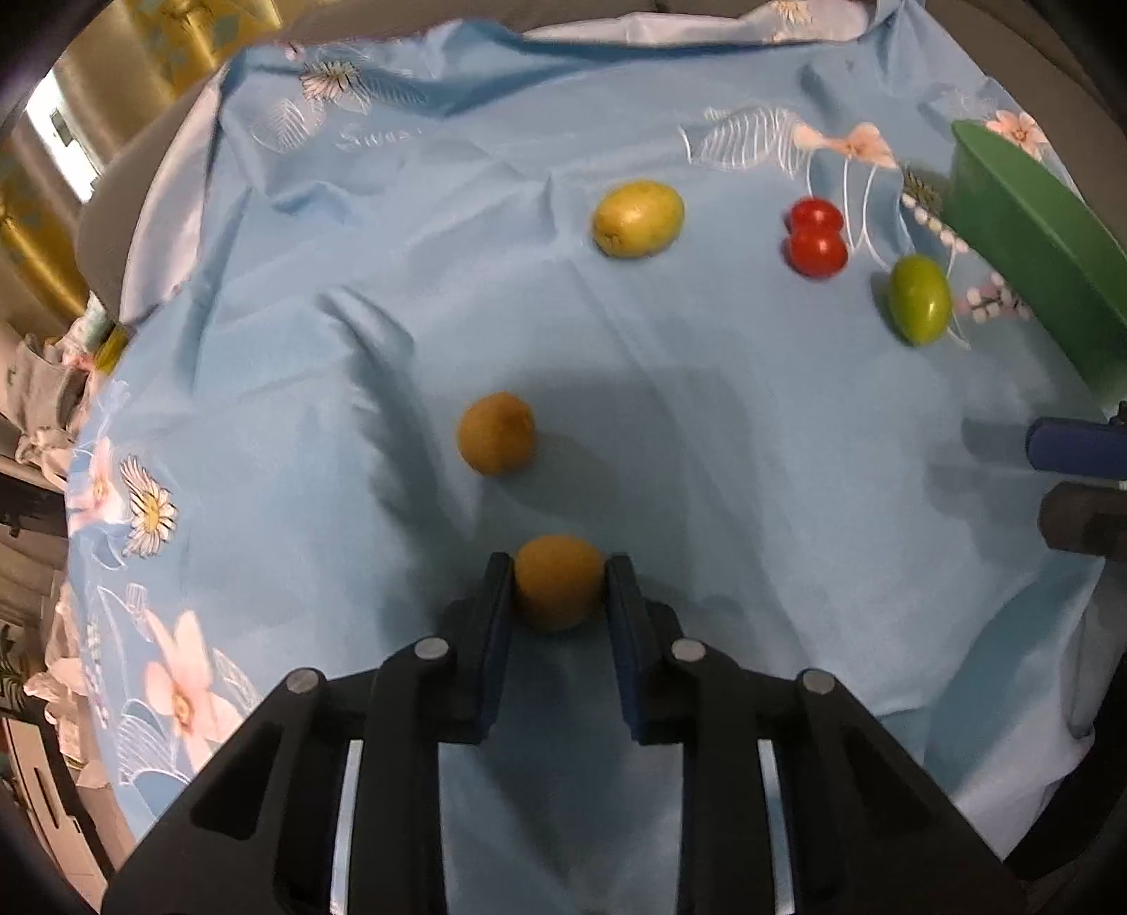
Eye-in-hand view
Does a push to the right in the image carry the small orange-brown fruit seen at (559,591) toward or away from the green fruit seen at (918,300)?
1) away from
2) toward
2

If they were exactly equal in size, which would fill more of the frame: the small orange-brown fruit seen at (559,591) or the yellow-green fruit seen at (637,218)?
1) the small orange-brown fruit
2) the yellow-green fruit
1

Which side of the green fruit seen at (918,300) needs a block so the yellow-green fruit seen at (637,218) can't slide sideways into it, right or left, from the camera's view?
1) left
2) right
1

